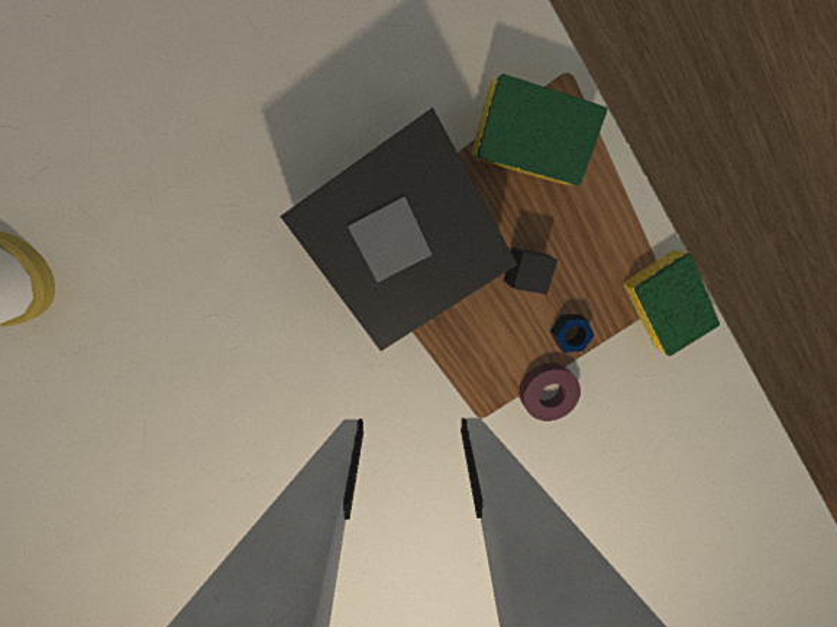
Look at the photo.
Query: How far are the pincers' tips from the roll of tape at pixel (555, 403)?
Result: Around 43.0 cm.
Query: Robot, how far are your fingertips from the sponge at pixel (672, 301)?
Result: Around 44.5 cm.
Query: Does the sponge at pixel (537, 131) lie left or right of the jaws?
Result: Right.
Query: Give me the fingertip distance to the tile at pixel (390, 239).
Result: Around 26.5 cm.
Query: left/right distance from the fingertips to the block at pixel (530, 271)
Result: 12.0 cm to the right.
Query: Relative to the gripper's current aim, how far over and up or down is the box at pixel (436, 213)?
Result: 2.2 cm to the right, 2.6 cm up.
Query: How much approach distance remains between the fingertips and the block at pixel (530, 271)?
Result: Around 31.4 cm.
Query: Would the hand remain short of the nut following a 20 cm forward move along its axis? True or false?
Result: True.
